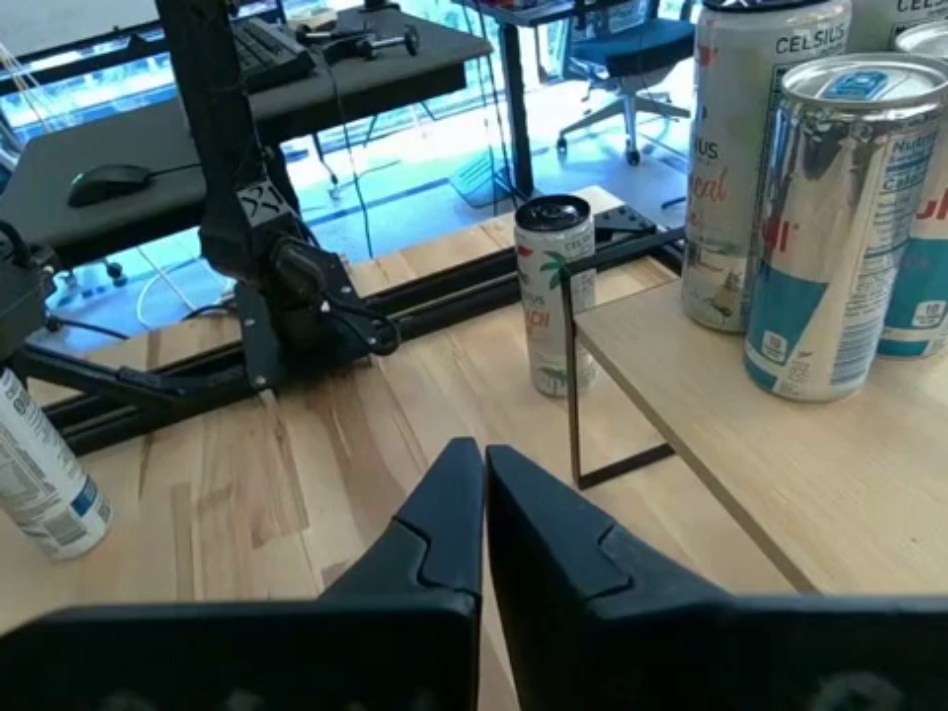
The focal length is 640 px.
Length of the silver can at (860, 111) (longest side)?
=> ~142 mm
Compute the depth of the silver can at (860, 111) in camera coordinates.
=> ~215 mm
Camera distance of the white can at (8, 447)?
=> ~419 mm
